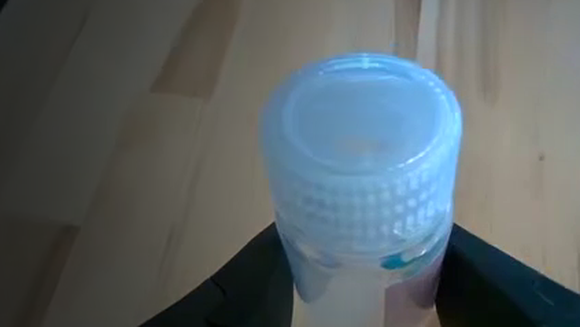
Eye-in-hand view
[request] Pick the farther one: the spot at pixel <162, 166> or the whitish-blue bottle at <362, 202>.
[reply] The spot at pixel <162, 166>
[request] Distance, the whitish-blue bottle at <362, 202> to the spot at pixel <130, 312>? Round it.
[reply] 14 centimeters
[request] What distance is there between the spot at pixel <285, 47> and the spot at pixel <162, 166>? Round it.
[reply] 8 centimeters
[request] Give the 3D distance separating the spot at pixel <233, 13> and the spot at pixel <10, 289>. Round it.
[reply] 16 centimeters
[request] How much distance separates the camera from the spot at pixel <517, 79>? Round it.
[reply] 20 centimeters
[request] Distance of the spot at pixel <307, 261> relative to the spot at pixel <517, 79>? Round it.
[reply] 17 centimeters
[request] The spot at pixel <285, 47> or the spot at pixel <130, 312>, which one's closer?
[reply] The spot at pixel <130, 312>
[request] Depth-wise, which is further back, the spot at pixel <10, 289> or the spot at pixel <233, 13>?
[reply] The spot at pixel <233, 13>
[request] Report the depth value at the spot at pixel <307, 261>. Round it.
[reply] 8 centimeters
